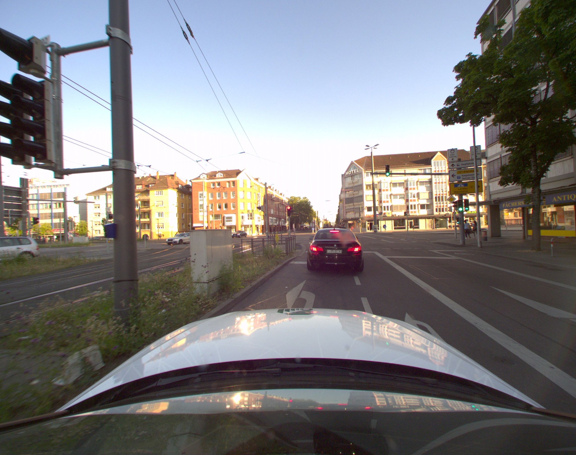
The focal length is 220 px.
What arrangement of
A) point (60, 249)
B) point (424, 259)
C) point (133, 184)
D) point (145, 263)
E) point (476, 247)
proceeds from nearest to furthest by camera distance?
point (133, 184)
point (424, 259)
point (145, 263)
point (476, 247)
point (60, 249)

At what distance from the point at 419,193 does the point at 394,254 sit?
177ft

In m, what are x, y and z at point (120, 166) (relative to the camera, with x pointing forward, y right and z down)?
(3.06, -2.33, -0.84)

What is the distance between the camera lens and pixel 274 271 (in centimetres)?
709

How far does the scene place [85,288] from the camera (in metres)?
4.14

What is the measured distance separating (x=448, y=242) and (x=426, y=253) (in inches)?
315

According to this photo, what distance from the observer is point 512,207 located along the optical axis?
14.6 m

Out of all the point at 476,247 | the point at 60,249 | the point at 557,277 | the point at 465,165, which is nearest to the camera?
the point at 557,277

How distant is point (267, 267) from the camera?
8.06 metres

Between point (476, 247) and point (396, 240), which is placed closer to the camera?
point (476, 247)

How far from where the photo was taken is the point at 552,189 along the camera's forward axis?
1158cm

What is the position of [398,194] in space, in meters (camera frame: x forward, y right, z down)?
(56.44, 29.13, -8.50)

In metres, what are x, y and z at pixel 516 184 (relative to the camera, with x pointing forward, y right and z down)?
(13.24, 14.30, -2.62)

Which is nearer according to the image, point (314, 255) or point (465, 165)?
point (314, 255)

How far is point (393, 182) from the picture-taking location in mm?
56355

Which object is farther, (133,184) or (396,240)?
(396,240)

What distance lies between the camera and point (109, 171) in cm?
319

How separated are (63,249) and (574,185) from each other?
47.7 metres

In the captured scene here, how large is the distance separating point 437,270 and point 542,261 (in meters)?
4.75

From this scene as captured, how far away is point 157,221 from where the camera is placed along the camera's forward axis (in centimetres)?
6537

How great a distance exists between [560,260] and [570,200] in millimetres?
5809

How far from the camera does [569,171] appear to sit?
12.4 m

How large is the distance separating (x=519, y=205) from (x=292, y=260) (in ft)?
52.8
